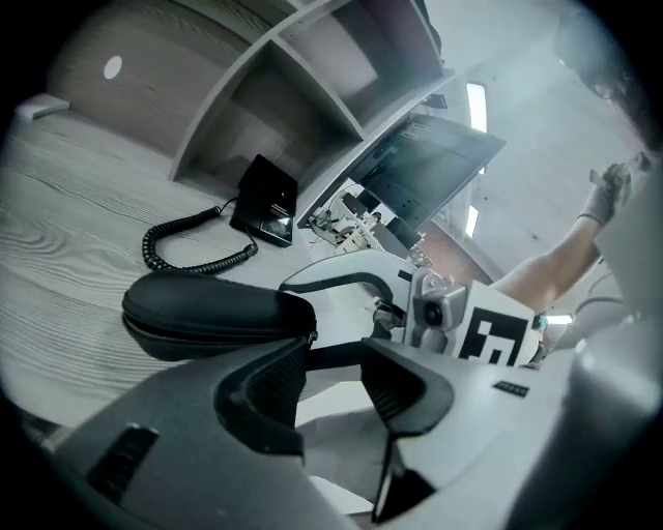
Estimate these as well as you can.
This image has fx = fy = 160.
Seen from the camera, the black phone located at x=265, y=201 lies at a depth of 27cm.
From the look of it, point x=227, y=248 is 19cm from the camera.
In this image, the depth of point x=257, y=267 is roughly 22cm.
Given point x=473, y=225 and point x=255, y=245, the farther one from the lens is point x=473, y=225.
Comparing how far point x=378, y=255 and point x=224, y=178 are from the camera, the nearer is point x=378, y=255.
Along the camera's viewing axis, point x=361, y=272 is 12cm out.
